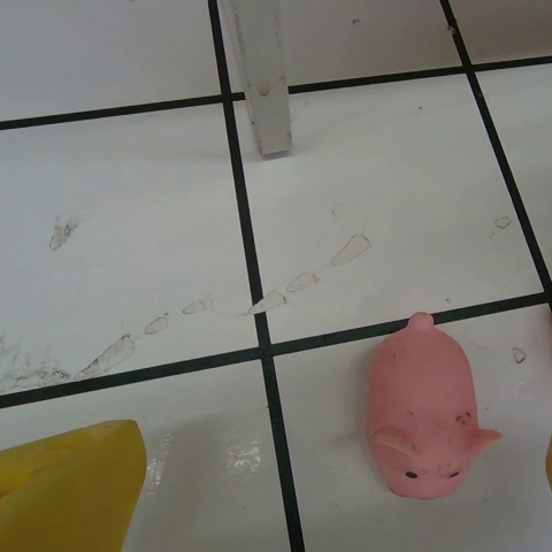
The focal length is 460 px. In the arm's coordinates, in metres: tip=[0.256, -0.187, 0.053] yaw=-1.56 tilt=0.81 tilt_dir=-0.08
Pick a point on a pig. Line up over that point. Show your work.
Pig: pixel (422, 407)
Spot straight below the gripper: (330, 443)
Offset right in the picture ≈ 0.022 m
Offset up in the picture ≈ 0.009 m
Picture right, in the arm's axes = (cos(yaw), sin(yaw)) = (cos(-1.56), sin(-1.56)) = (0.011, -1.000)
Picture up, in the arm's axes = (-sin(yaw), cos(yaw)) = (1.000, 0.011)
Move = offset right × picture right + offset up × picture up = 0.022 × (0.011, -1.000) + 0.009 × (1.000, 0.011) = (0.009, -0.022) m
New position = tip + move = (0.256, -0.187) + (0.009, -0.022) = (0.265, -0.209) m
Length of the move = √(0.009² + (-0.022)²) = 0.024 m
Already lined up (within 0.02 m)? 0.024 ≥ 0.02, so no
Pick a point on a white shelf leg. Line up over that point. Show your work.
White shelf leg: pixel (260, 76)
Spot straight below the gripper: (330, 443)
Offset right in the picture ≈ -0.024 m
Offset up in the picture ≈ 0.098 m
Picture right, in the arm's axes = (cos(yaw), sin(yaw)) = (cos(-1.56), sin(-1.56)) = (0.011, -1.000)
Picture up, in the arm's axes = (-sin(yaw), cos(yaw)) = (1.000, 0.011)
Move = offset right × picture right + offset up × picture up = -0.024 × (0.011, -1.000) + 0.098 × (1.000, 0.011) = (0.098, 0.025) m
New position = tip + move = (0.256, -0.187) + (0.098, 0.025) = (0.354, -0.162) m
Length of the move = √(0.098² + 0.025²) = 0.101 m
Already lined up (within 0.02 m)? 0.101 ≥ 0.02, so no
